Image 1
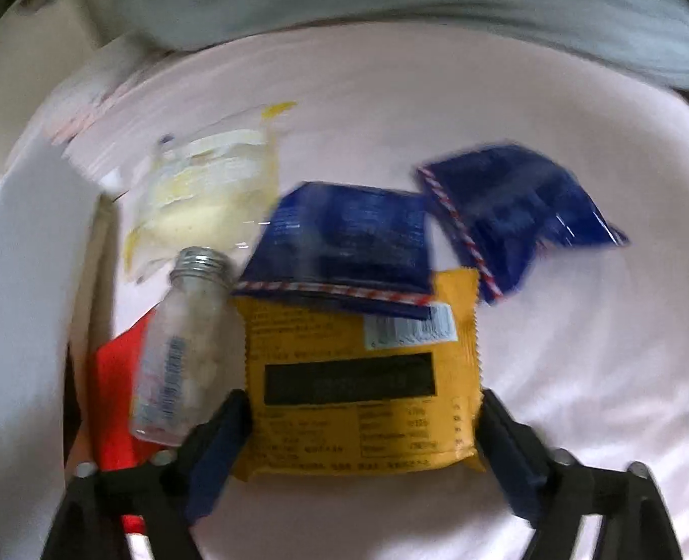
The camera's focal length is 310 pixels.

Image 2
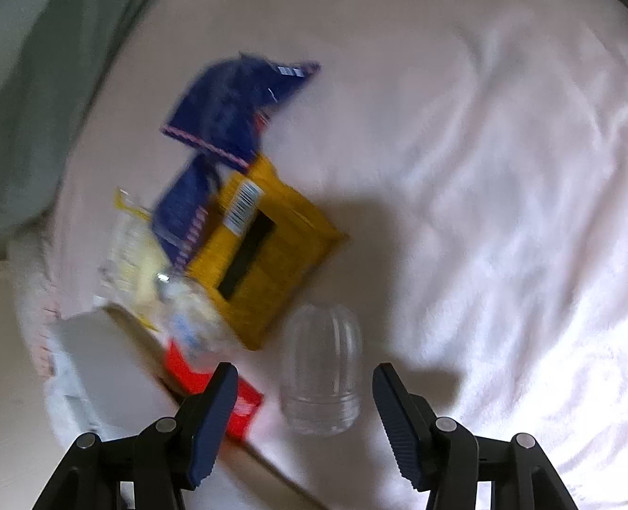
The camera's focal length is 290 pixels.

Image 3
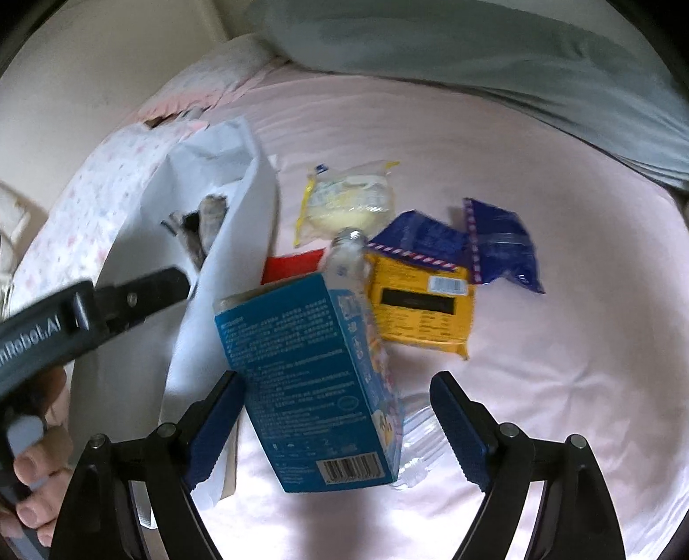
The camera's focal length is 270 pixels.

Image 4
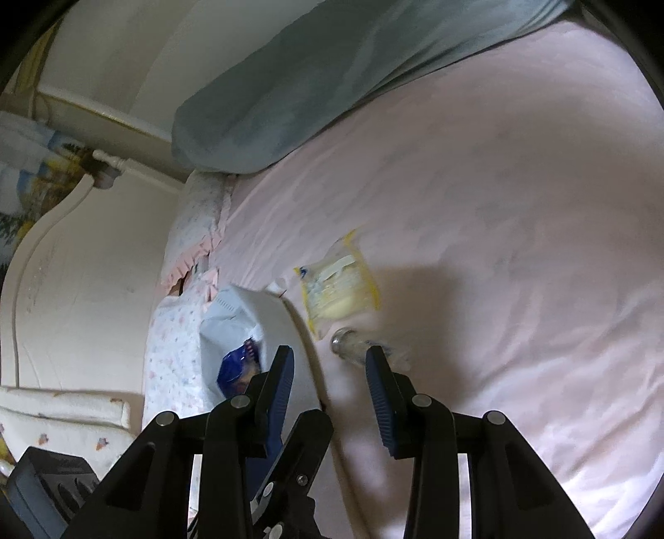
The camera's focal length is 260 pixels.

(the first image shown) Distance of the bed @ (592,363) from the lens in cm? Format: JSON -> {"result_cm": 8.8}
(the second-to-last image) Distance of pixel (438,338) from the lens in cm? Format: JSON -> {"result_cm": 16.8}
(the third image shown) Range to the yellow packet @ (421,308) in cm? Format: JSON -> {"result_cm": 17.7}
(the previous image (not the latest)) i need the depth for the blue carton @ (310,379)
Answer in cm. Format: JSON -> {"result_cm": 9.4}
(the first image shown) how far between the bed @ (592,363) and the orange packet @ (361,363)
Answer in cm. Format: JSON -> {"result_cm": 9.2}
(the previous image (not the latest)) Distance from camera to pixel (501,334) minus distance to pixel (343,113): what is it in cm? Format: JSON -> {"result_cm": -18.4}
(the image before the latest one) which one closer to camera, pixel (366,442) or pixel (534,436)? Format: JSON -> {"result": "pixel (366,442)"}
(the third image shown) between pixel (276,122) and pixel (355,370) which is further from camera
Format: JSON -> {"result": "pixel (276,122)"}
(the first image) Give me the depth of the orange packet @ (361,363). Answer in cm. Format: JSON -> {"result_cm": 8.3}
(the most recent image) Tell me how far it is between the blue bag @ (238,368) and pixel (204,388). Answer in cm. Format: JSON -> {"result_cm": 13.2}
